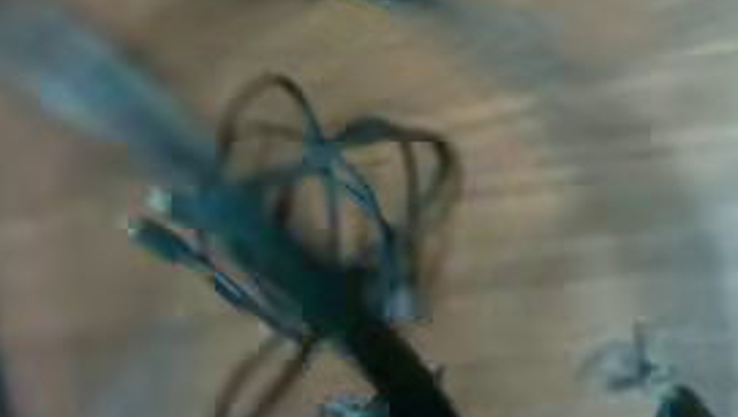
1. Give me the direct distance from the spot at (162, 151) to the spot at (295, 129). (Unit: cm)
Estimated: 9.0 centimetres.
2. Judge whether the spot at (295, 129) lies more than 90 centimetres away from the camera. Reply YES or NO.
NO
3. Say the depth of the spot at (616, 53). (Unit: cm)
About 35.3 centimetres from the camera.
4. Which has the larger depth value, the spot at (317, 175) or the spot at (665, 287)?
The spot at (317, 175).
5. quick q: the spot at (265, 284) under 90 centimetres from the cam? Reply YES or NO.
YES
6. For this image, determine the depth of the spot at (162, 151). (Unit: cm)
Roughly 50.3 centimetres from the viewpoint.
